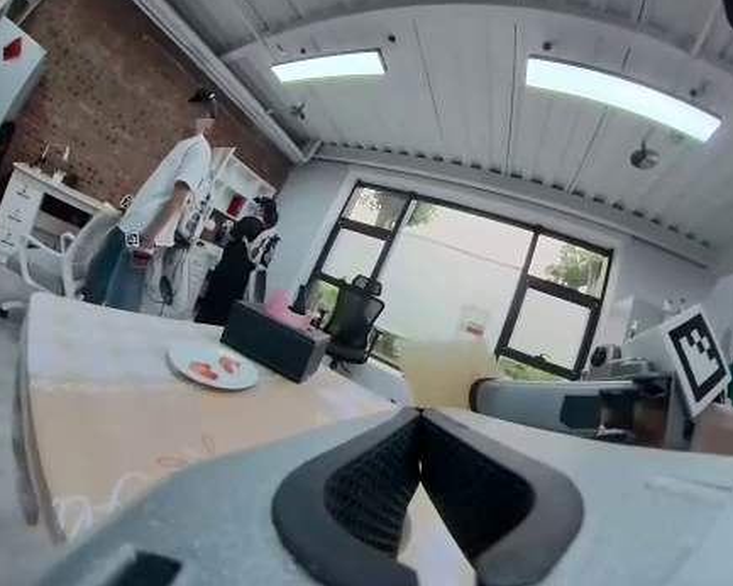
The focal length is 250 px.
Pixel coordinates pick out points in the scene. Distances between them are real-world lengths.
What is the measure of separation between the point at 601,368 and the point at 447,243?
306.9cm

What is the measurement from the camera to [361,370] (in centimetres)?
277.5

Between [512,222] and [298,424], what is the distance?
3.21m

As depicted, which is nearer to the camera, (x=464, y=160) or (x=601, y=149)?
(x=601, y=149)

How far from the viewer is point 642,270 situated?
5.714 feet

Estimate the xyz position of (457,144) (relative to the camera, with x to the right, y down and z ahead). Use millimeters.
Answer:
(966, -1668, 2465)

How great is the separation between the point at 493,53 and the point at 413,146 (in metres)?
1.65

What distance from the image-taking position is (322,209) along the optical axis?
11.684 feet

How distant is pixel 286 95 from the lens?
2.81 meters

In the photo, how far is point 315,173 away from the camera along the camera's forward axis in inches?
149.09

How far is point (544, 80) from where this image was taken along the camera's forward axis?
39.27 inches

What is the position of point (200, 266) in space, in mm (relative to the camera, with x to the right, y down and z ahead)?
(-1907, -283, 2772)

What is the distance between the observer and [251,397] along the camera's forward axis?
1.263 feet

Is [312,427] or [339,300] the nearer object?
[312,427]

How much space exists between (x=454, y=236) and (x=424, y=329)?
4.029ft

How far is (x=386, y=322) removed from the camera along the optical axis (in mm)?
3072

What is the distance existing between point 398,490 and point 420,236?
3.27m

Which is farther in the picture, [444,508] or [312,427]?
[312,427]

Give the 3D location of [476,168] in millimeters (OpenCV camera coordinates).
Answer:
(1277, -1513, 2674)

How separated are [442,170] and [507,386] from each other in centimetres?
325.1

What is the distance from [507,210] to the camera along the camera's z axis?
267.4 centimetres

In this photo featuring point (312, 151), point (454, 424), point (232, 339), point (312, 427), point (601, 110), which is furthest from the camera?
point (312, 151)

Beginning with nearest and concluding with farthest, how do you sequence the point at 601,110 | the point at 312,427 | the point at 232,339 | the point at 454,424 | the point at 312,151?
the point at 454,424, the point at 312,427, the point at 232,339, the point at 601,110, the point at 312,151
